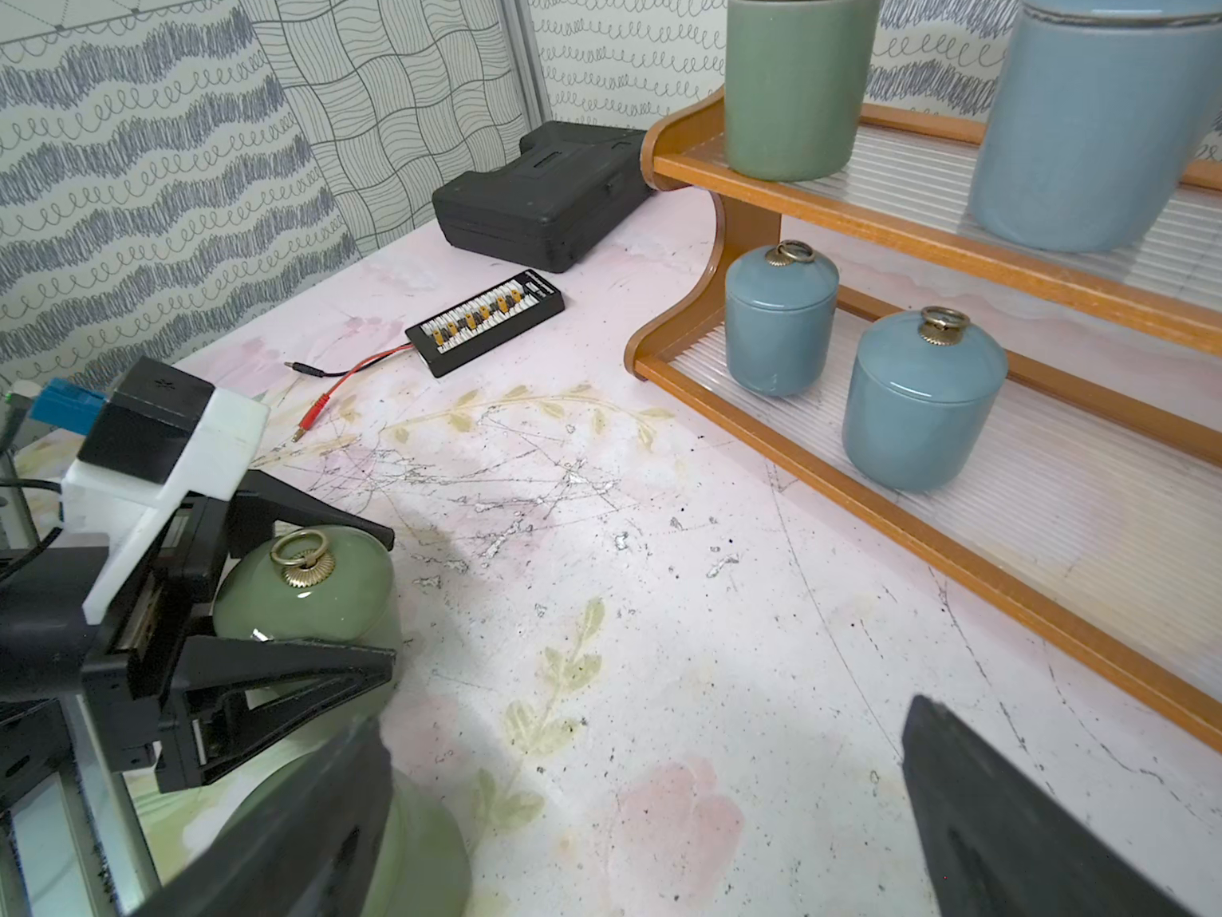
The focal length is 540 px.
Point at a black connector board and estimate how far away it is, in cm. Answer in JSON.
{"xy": [482, 322], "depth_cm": 51.1}
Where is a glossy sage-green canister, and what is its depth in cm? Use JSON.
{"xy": [801, 10], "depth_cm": 25.8}
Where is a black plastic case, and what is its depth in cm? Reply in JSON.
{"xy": [530, 213], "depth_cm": 55.2}
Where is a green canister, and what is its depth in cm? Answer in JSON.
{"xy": [311, 589], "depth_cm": 24.9}
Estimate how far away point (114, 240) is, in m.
0.528
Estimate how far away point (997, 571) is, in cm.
28.5
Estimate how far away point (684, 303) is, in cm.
45.1
